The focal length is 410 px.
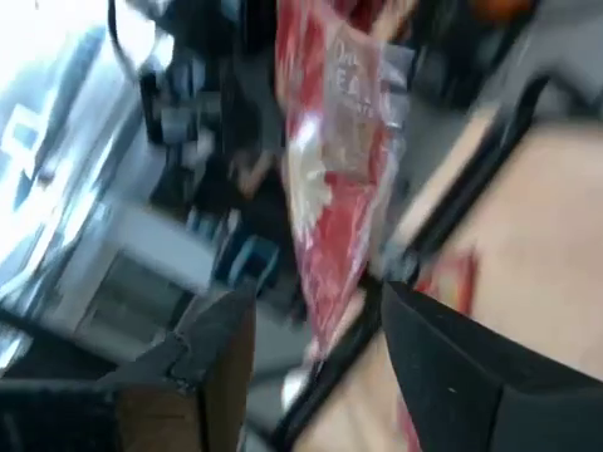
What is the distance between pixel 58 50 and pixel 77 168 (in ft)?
4.003

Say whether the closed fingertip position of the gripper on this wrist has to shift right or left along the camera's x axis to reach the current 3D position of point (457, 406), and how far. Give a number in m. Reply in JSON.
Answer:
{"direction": "right", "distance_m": 0.023}

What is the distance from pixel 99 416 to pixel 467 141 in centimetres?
84.2

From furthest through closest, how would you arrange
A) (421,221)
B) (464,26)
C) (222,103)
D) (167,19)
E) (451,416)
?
(464,26) > (421,221) > (167,19) > (222,103) > (451,416)

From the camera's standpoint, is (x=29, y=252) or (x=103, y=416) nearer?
(x=103, y=416)

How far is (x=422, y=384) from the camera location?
3.27 inches

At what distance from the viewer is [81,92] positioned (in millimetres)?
3839

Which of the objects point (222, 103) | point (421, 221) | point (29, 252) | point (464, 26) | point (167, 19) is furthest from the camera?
point (29, 252)

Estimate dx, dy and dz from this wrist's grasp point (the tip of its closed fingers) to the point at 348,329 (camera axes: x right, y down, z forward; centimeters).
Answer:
(8.5, 17.9, 67.3)

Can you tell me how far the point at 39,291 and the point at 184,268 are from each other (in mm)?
1599

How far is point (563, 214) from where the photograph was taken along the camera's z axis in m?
0.518

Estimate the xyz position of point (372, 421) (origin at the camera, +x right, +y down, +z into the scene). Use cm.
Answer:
(10.7, 29.7, 61.7)

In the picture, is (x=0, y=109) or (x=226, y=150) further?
(x=0, y=109)

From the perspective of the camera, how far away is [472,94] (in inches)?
109.87

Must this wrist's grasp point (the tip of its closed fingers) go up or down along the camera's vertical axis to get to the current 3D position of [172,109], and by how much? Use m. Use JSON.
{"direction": "up", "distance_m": 0.098}

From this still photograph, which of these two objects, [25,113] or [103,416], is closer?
[103,416]

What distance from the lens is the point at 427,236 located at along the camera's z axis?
725 mm

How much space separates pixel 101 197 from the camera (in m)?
4.531

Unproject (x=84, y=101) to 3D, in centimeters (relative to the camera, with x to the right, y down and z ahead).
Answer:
(-216.3, -124.6, 390.8)

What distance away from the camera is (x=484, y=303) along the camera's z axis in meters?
0.553

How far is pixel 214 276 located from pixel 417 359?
282.5cm

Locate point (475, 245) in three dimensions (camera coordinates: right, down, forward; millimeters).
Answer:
(263, 30, 632)

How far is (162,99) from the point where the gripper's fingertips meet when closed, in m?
0.214

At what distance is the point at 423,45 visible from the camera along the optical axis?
8.884 ft

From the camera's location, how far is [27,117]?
3.472 m

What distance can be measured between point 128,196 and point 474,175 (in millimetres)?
4538

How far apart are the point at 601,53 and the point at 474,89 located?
35.11 inches
